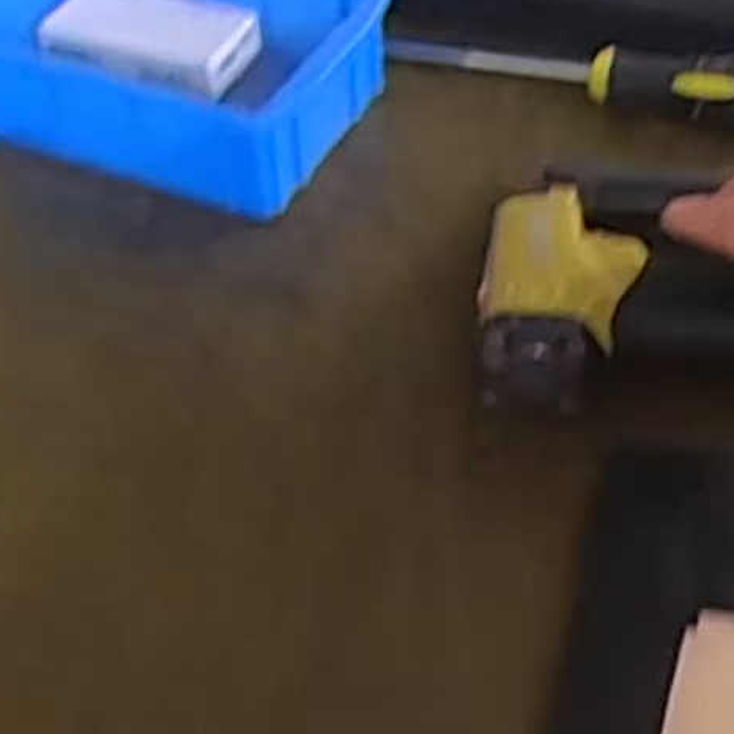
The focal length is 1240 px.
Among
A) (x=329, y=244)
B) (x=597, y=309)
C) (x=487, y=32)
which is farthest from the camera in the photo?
(x=487, y=32)

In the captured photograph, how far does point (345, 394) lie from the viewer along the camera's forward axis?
0.52 meters

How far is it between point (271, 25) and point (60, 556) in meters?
0.31

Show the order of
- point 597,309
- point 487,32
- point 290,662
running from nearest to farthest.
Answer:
1. point 290,662
2. point 597,309
3. point 487,32

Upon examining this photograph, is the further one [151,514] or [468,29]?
[468,29]

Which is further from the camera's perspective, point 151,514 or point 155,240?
point 155,240

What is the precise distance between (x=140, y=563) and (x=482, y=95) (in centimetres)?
31.2

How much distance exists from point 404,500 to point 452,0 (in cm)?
30.5

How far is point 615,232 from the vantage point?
1.780 feet

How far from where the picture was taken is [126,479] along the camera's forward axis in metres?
0.49

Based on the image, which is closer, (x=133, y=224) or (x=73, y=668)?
(x=73, y=668)

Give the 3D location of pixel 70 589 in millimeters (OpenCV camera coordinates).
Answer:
(-107, 81, 459)

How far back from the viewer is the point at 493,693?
42.7 cm

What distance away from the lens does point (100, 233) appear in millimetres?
586

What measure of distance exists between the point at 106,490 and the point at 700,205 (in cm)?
26.3

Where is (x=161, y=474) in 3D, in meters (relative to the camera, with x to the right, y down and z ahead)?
(-0.080, 0.042, 0.491)

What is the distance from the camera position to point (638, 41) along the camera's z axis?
631 millimetres

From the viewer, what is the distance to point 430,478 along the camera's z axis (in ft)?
1.59

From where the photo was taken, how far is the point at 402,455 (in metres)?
0.49

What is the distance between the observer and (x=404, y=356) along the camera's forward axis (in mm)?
533

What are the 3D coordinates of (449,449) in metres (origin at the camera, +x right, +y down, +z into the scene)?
(0.033, 0.033, 0.497)

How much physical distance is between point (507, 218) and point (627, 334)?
0.07 metres

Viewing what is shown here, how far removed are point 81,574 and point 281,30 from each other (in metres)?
0.32
